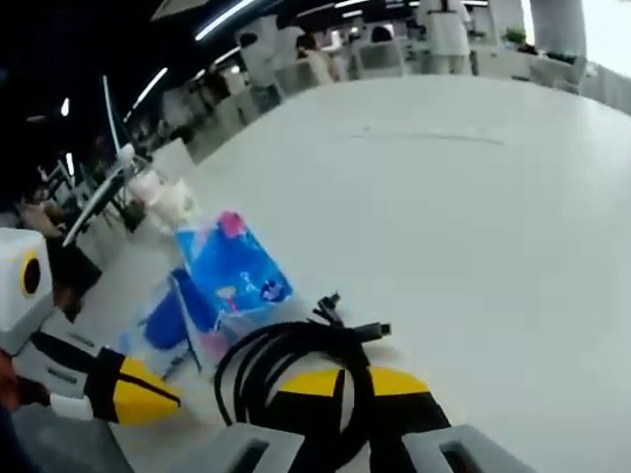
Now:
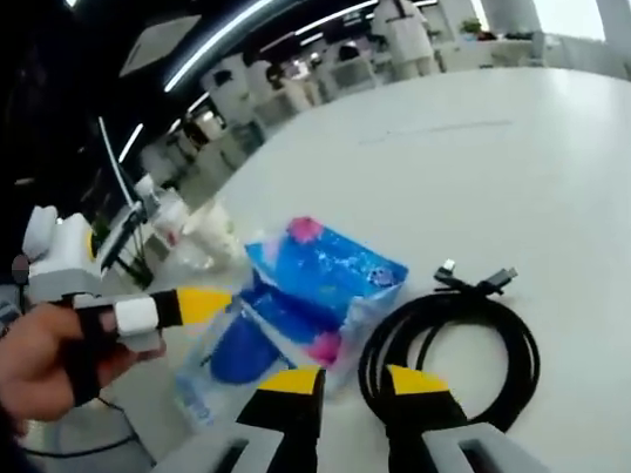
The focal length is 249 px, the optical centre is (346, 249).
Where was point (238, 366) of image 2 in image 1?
[160, 335]
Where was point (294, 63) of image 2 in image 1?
[331, 34]
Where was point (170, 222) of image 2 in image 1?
[144, 189]
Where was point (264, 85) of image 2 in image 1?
[291, 51]
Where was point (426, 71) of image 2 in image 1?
[458, 69]
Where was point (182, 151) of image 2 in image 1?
[203, 100]
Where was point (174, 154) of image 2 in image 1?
[194, 101]
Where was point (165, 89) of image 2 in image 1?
[196, 38]
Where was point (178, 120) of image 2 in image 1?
[203, 70]
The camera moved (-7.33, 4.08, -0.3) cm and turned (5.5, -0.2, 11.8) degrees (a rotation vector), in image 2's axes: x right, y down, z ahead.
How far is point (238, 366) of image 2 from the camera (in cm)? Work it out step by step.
Match in image 1: (160, 335)
Lens distortion: too large to triangulate
Estimated depth ≈ 18.8 cm
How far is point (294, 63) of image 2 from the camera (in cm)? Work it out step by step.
Match in image 1: (331, 34)
Lens distortion: too large to triangulate
Estimated depth ≈ 269.4 cm
